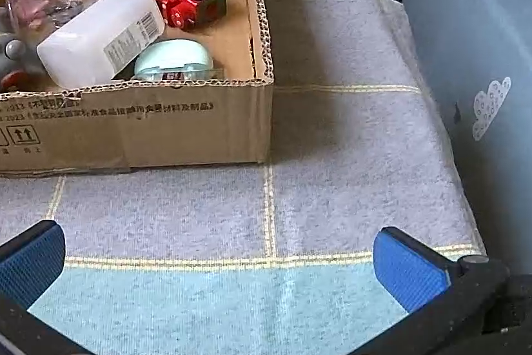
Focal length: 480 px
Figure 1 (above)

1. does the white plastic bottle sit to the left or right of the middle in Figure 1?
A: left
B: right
A
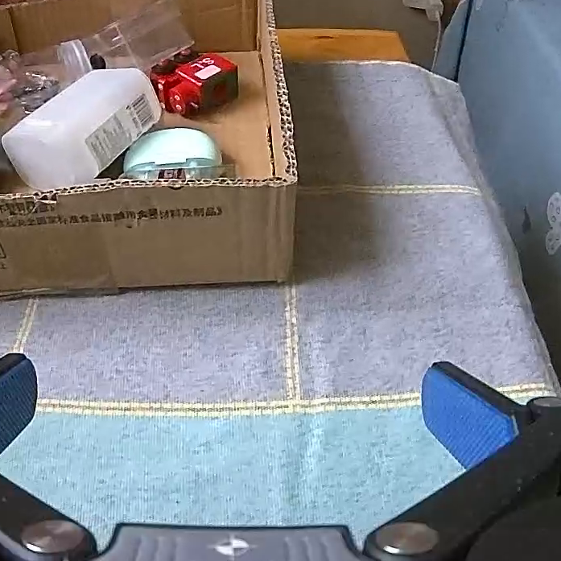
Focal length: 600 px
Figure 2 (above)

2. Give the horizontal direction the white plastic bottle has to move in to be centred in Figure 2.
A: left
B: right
B
